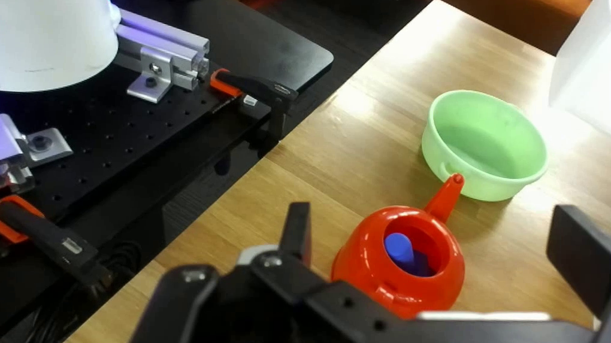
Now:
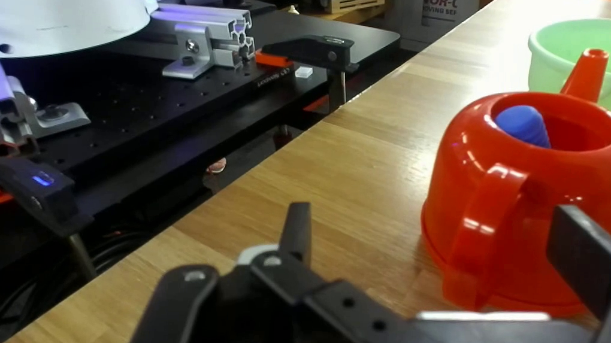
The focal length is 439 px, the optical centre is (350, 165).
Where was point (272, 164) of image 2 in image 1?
[226, 203]
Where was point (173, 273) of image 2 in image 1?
on the gripper
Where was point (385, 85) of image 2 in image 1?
[316, 120]
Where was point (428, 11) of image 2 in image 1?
out of view
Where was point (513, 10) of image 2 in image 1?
[430, 33]
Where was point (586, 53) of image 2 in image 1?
[451, 179]
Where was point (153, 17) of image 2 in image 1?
[119, 35]
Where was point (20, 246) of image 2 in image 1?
[42, 278]
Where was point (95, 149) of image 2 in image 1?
[84, 186]
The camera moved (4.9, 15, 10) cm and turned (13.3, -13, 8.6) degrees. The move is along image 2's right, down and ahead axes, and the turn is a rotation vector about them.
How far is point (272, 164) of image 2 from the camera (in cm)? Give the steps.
Same point in image 1: (226, 203)
Lens distortion: small
Corrected for the turn = (226, 203) rotated by (-13.3, 13, -8.6) degrees = (340, 318)
Parallax in y = 318 - 164 = 154 px
Pixels from centre = 318 - 165 = 153 px
Depth = (focal length * move down - pixels from centre * move ahead) / parallax = (439 * 15 - 153 * 10) / 154 = (6585 - 1530) / 154 = 5055 / 154 = 32.8 cm
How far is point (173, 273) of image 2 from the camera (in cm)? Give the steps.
Same point in image 1: it moves with the camera, so can't triangulate
Depth by eye: about 10.6 cm
